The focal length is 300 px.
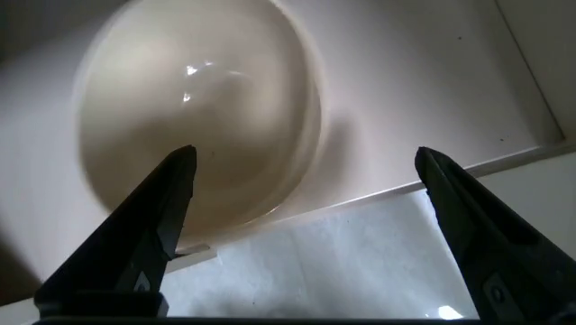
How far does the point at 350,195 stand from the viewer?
0.22 metres

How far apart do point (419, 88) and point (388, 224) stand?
45.9 centimetres

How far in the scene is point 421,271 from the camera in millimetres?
580

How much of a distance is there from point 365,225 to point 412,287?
14.6 centimetres

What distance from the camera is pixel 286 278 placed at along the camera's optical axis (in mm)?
633

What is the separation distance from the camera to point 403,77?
0.21 m

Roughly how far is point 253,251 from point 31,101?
19.64 inches

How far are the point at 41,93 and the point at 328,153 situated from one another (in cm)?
25.5

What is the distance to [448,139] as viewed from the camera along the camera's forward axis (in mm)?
204

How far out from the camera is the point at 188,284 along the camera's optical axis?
0.67 m

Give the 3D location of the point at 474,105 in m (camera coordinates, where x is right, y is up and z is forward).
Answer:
(0.127, 0.039, 0.200)

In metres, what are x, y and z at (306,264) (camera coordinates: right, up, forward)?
(0.040, -0.219, 0.630)

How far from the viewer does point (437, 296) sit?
0.56 m

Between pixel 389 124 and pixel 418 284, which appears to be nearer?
pixel 389 124

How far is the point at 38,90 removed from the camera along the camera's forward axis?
0.26m

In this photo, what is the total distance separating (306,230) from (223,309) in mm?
254

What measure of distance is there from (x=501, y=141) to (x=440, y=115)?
0.139 ft

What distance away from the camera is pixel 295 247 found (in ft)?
2.11

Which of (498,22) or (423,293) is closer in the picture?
(498,22)

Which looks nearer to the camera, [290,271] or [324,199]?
[324,199]

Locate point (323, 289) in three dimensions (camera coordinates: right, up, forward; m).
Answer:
(0.073, -0.264, 0.612)
